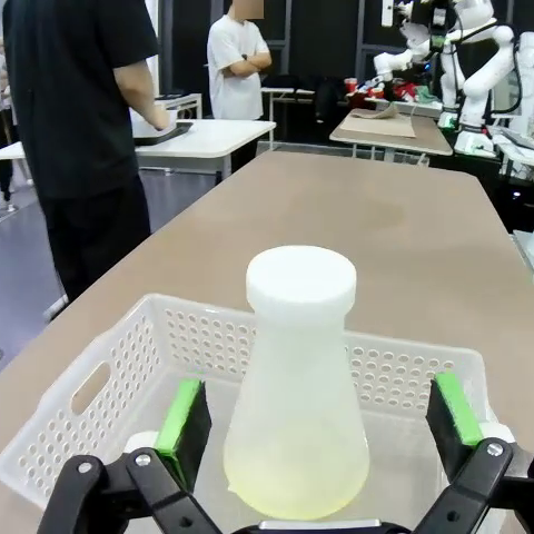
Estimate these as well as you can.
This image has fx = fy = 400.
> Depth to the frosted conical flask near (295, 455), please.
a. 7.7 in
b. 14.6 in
a
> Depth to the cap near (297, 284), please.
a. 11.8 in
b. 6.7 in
b
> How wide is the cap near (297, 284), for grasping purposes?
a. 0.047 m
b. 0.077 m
a
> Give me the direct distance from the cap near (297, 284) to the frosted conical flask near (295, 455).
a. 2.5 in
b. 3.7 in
b
